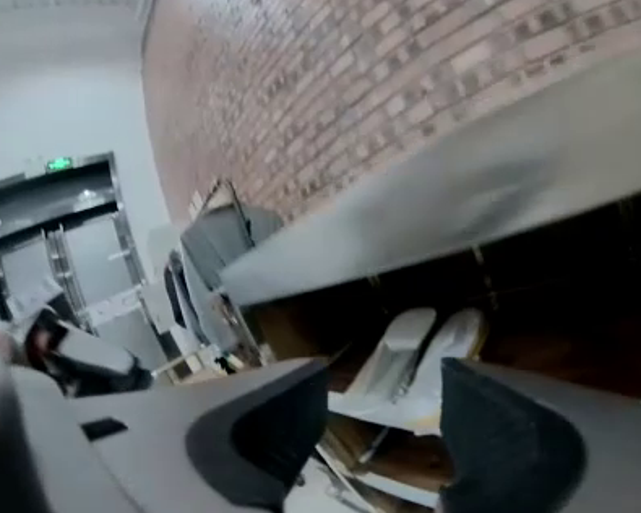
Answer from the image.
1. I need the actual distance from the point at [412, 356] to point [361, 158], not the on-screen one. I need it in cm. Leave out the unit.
62.2
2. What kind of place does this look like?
It looks like an indoor room with a brick-patterned wall and a lit green sign above a doorway.
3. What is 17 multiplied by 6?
17 multiplied by 6 is 102.
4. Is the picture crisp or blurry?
It is rather blurry, with soft edges throughout.
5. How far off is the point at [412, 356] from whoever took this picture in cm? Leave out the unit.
41.5
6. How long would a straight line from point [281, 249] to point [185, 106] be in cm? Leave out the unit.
219.8
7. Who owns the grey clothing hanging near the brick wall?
Can't tell from the photo.
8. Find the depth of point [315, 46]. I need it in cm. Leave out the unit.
73.0
